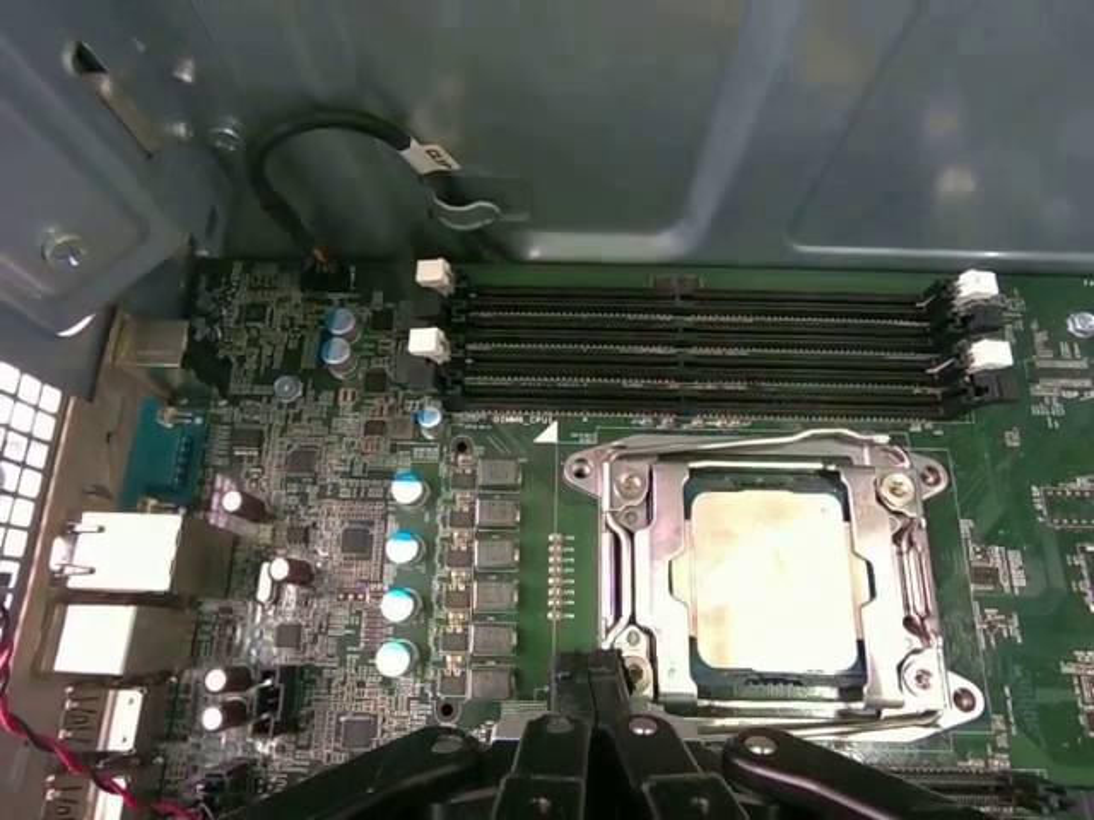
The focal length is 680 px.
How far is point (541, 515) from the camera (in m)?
0.178
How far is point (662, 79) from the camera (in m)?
0.140
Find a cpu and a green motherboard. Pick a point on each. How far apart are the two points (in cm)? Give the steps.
Cpu: pixel (770, 573), depth ≈ 16.6 cm
Green motherboard: pixel (515, 429), depth ≈ 18.5 cm
Offset across the image ≈ 7.2 cm
Depth offset = 18.5 − 16.6 = 1.9 cm
Total distance = √(offset across the image² + depth offset²) = √(7.2² + 1.9²) = 7.4 cm
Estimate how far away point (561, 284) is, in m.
0.198
